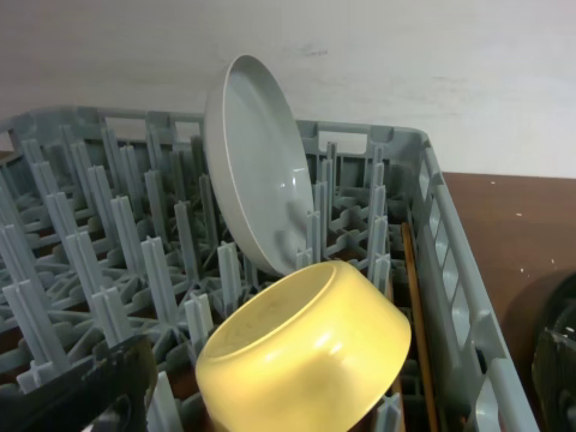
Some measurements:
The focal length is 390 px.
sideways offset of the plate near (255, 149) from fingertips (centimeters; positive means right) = -8
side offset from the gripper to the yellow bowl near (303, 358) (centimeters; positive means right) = -2
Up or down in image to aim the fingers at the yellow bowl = down
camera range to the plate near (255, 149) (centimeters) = 34
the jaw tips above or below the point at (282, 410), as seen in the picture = above
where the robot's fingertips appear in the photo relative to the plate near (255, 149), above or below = below
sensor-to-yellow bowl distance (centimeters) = 17
